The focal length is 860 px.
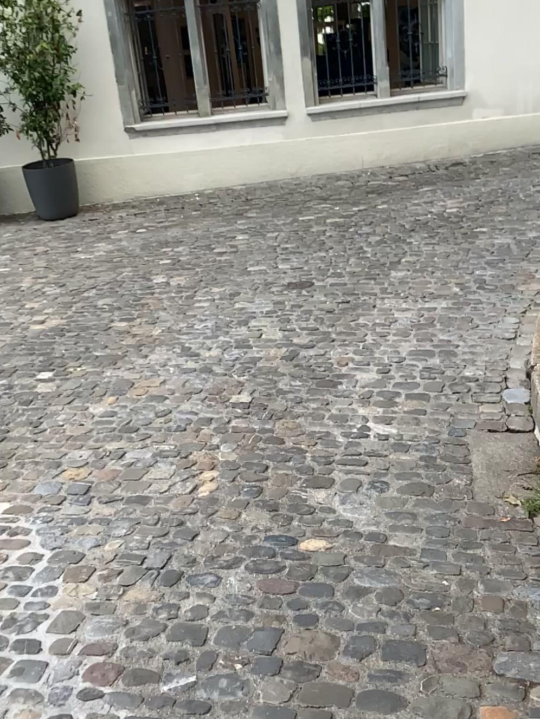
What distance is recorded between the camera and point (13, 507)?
127 inches

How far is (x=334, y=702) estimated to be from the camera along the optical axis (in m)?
2.08

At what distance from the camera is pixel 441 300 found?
488 cm

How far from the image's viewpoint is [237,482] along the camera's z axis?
3.24 meters

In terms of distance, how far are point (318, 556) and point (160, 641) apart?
0.60 metres

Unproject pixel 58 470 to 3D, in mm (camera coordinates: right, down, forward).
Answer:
(-854, 451, 3493)

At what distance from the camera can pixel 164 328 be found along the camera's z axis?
5002mm

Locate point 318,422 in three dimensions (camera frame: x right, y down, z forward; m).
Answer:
(0.21, 0.27, 3.67)

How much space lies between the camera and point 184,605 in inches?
99.7

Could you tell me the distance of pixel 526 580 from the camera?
252 cm

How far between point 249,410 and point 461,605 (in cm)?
162

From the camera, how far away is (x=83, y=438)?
148 inches

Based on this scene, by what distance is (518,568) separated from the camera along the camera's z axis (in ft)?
8.48

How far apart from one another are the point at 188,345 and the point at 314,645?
2587 mm

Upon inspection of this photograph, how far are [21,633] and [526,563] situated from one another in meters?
1.52

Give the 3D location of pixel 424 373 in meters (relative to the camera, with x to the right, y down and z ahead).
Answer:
(0.72, 0.07, 4.01)
